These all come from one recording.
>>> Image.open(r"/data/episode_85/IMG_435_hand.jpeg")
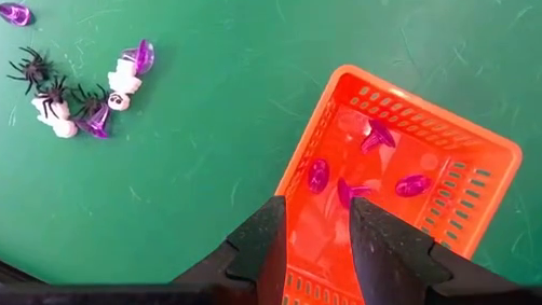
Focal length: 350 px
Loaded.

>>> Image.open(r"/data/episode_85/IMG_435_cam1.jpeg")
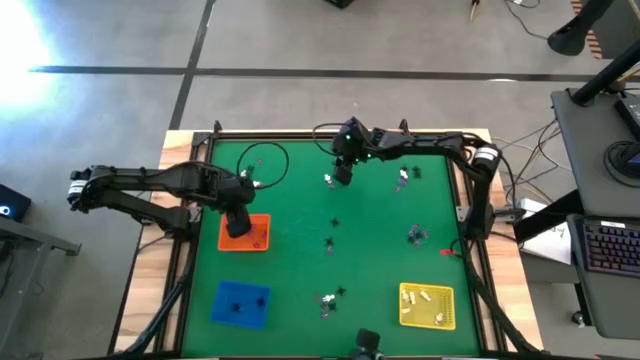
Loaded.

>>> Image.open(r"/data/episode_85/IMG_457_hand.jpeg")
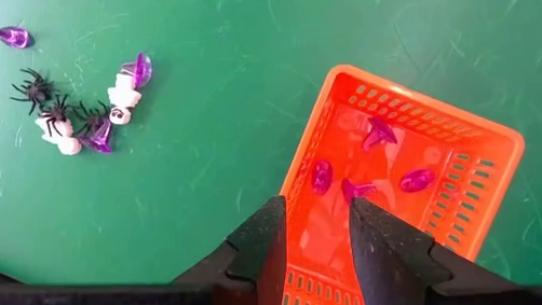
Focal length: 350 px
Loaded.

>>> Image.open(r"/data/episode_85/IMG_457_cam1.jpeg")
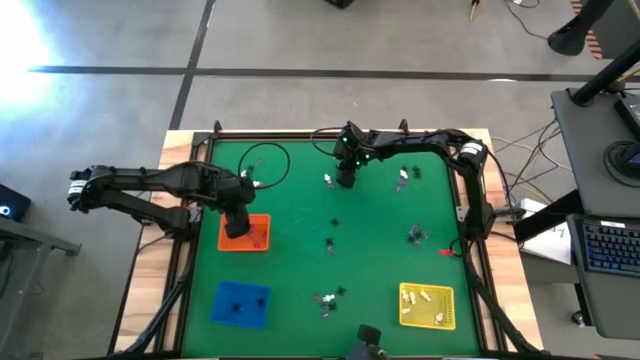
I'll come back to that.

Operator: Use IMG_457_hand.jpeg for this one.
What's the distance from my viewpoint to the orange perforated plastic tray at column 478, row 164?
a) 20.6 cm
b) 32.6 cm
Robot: a)
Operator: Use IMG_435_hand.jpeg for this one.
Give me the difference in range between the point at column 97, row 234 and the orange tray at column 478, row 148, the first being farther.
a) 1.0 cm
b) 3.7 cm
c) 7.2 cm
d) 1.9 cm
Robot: c)
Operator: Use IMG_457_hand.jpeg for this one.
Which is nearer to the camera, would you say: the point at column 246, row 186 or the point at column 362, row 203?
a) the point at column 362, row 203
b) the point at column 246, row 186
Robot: a)
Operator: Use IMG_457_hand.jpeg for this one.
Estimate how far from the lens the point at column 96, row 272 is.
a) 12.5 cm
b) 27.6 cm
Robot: b)
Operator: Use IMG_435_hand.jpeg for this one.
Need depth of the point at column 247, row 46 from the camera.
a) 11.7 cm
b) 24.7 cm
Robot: b)
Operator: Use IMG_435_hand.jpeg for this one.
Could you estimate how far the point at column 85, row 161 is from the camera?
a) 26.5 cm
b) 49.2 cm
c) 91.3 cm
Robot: a)
